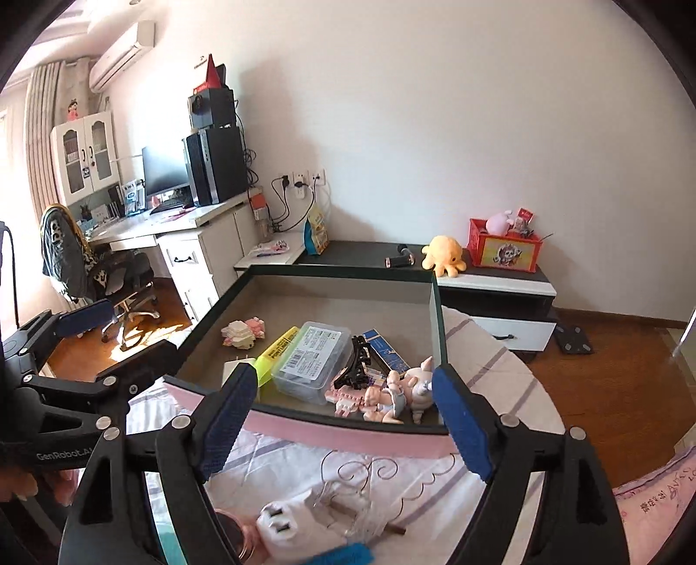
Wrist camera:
What's the 3D distance the spot at pixel column 286, row 93 to the spot at pixel column 117, row 282? [metres] About 1.486 m.
So how far away from us is the spot at pixel column 117, row 282 in this picture? [metres] About 1.247 m.
the camera and the spot at pixel column 551, row 378 less than 0.5 m apart? No.
quick check: the spot at pixel column 371, row 297 or the spot at pixel column 280, row 222 closer to cam? The spot at pixel column 371, row 297.
